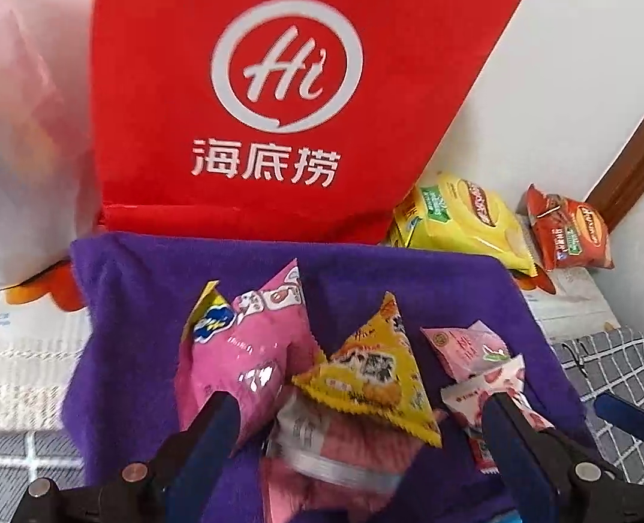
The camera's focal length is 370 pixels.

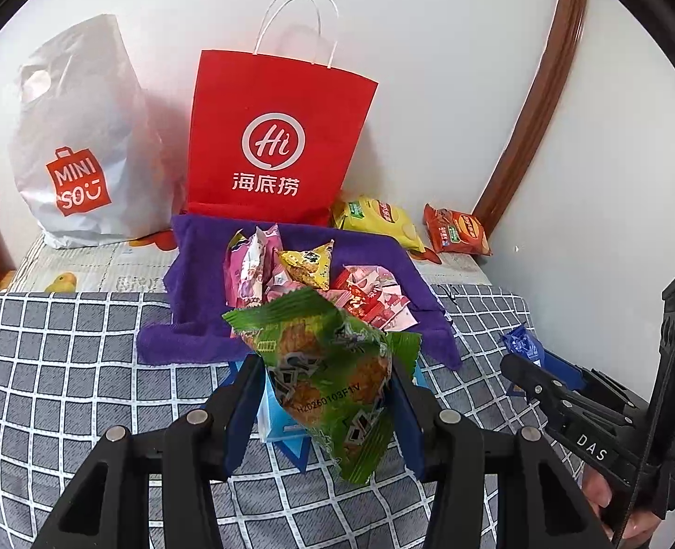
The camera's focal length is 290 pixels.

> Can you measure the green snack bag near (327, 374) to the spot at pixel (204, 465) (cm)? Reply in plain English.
5 cm or so.
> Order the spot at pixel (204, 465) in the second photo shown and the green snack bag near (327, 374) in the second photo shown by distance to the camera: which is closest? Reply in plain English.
the spot at pixel (204, 465) in the second photo shown
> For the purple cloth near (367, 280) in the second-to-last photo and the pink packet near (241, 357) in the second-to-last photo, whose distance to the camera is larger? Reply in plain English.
The purple cloth is the farther one.
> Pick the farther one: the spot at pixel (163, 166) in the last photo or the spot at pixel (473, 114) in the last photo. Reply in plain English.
That's the spot at pixel (473, 114) in the last photo.
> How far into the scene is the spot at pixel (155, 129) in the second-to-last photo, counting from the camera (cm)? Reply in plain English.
It's about 19 cm away.
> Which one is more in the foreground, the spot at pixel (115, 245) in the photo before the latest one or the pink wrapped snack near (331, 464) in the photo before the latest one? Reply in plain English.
It's the pink wrapped snack near (331, 464) in the photo before the latest one.
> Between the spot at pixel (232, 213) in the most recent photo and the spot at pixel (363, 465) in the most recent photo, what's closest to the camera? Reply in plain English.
It's the spot at pixel (363, 465) in the most recent photo.
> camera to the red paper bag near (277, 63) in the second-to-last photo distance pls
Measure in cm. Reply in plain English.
Around 18 cm.
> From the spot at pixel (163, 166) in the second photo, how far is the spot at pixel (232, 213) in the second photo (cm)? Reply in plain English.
Roughly 13 cm.
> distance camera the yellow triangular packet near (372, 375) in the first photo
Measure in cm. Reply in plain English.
I'd say 16 cm.
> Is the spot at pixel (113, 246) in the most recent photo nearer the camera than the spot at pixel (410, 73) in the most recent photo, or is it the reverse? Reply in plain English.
That's the spot at pixel (113, 246) in the most recent photo.
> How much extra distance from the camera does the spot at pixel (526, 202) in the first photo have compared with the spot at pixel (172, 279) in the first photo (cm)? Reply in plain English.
Around 26 cm, I think.
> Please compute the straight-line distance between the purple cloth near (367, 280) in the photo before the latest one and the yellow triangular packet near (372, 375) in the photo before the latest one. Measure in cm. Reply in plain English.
I'd say 13 cm.
